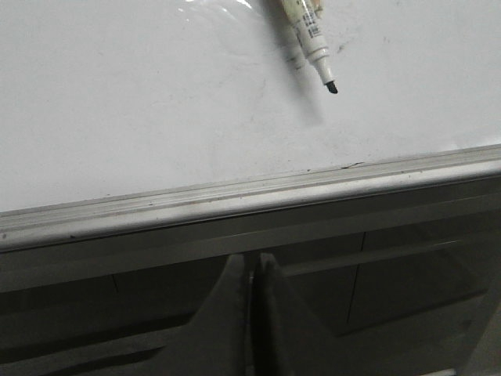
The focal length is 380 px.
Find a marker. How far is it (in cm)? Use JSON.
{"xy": [300, 12], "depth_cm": 22.6}
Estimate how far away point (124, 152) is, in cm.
22.1
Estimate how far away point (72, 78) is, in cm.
21.9
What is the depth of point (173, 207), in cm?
22.1
